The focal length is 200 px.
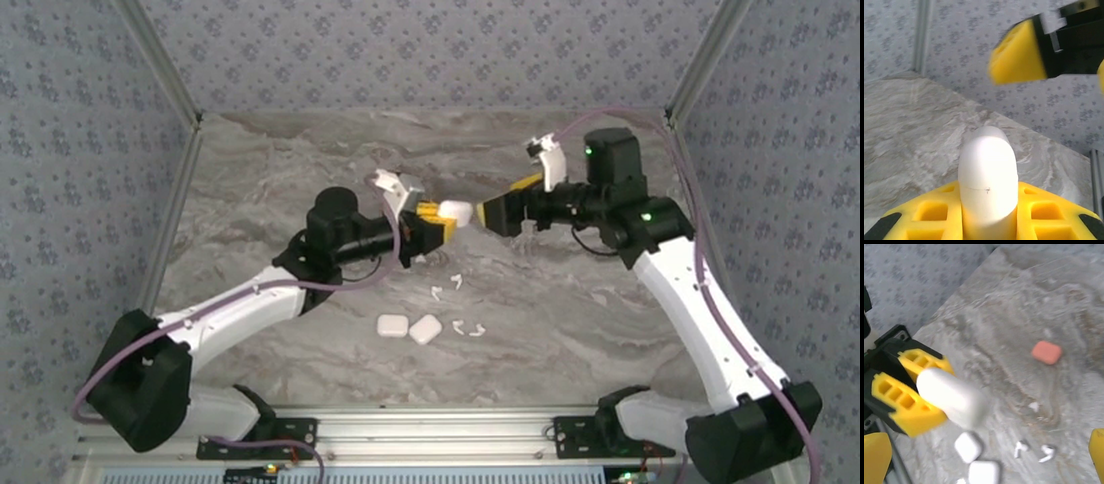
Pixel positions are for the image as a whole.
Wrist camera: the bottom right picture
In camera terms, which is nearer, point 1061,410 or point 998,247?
point 1061,410

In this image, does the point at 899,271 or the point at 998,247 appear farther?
the point at 998,247

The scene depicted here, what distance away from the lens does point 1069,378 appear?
39.2 cm

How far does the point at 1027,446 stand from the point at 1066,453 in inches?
2.57

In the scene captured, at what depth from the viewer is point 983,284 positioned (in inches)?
27.47

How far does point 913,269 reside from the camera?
70.1 centimetres

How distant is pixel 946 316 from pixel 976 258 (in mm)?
313

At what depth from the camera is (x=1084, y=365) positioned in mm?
391

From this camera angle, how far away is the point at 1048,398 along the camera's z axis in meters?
0.392

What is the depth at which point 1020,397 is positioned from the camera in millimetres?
422

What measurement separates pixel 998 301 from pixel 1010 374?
0.846ft

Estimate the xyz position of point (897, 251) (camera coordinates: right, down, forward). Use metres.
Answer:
(-0.278, -0.361, 0.650)

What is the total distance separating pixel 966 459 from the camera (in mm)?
393

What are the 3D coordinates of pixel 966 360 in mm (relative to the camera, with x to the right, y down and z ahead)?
(-47, -10, 550)

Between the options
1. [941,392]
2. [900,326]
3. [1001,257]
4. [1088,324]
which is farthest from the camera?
[1001,257]

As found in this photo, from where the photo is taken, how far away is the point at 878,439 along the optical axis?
0.282 ft

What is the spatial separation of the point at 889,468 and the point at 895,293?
54.4 centimetres

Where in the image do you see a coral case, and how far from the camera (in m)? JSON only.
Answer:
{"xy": [1046, 352], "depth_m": 0.424}
